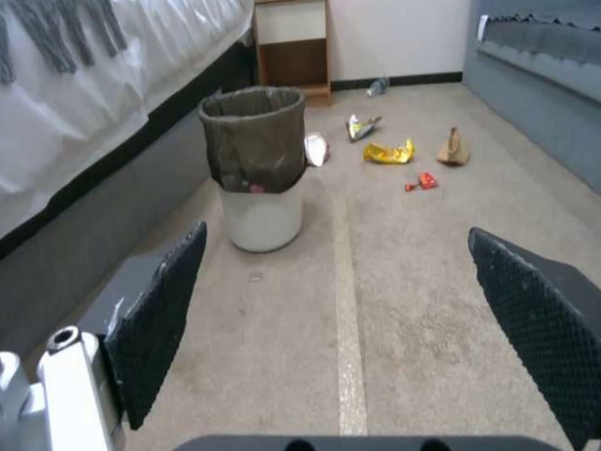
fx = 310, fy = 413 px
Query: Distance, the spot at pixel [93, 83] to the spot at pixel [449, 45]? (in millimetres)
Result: 1892mm
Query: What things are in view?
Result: Trash can, litter, bed, small wooden cabinet, gripper fingers
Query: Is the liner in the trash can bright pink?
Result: No, it's dark greyish-brown.
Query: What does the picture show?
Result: A gripper's view of a bedroom-like space with a lined trash can and several pieces of litter scattered on the floor beside a bed.
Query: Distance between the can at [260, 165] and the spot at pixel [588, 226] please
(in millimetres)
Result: 762mm
